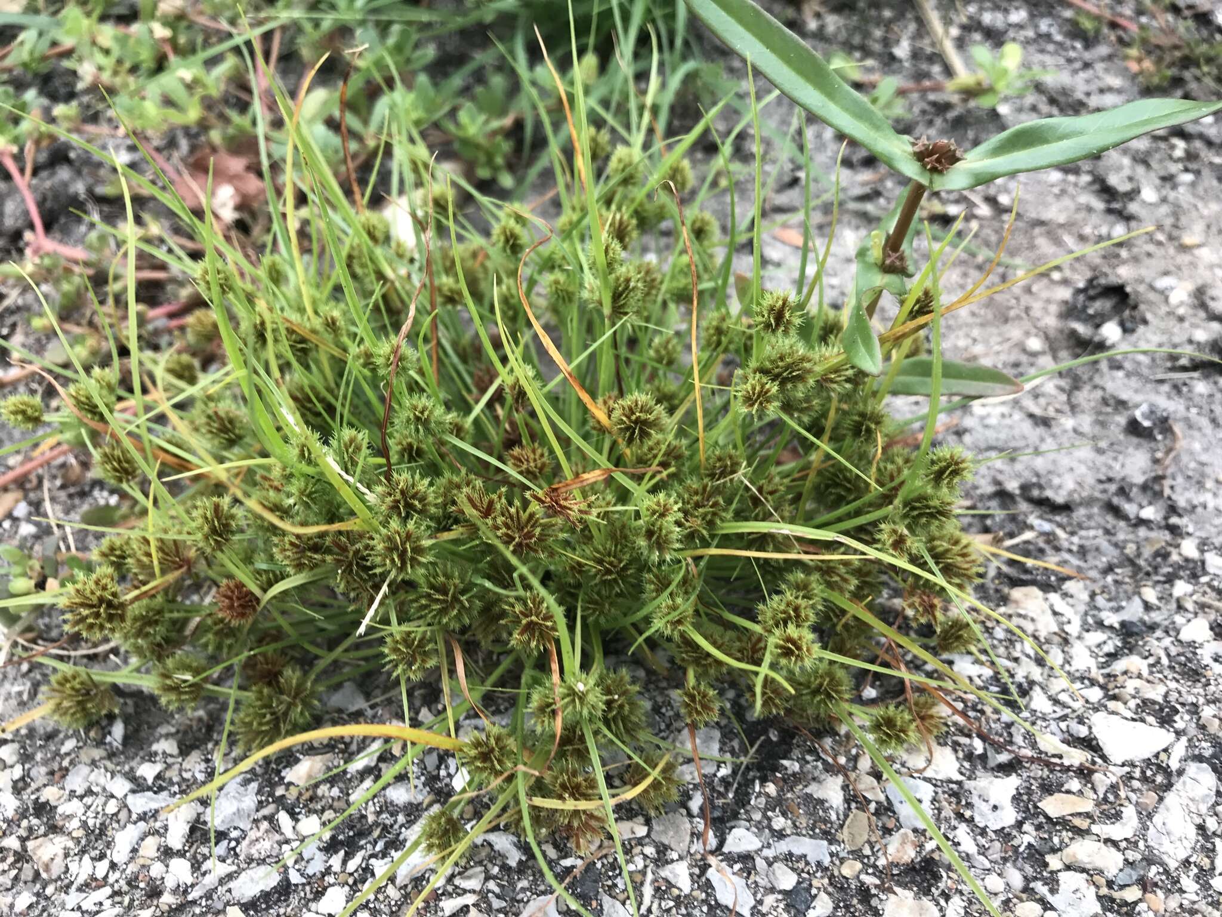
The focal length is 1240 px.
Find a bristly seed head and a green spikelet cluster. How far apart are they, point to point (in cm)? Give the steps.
Bristly seed head: at (79, 698), depth ≈ 20.3 cm
Green spikelet cluster: at (276, 709), depth ≈ 19.8 cm
Gap across the image ≈ 3.4 cm
Depth gap = 20.3 - 19.8 = 0.5 cm
Distance = sqrt(gap across the image^2 + depth gap^2) = sqrt(3.4^2 + 0.5^2) = 3.4 cm
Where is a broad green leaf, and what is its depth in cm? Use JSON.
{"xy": [870, 290], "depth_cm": 18.3}
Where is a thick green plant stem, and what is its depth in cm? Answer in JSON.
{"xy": [900, 233], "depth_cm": 19.0}
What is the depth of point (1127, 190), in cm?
26.9
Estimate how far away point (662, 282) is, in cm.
22.6
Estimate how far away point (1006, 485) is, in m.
0.23
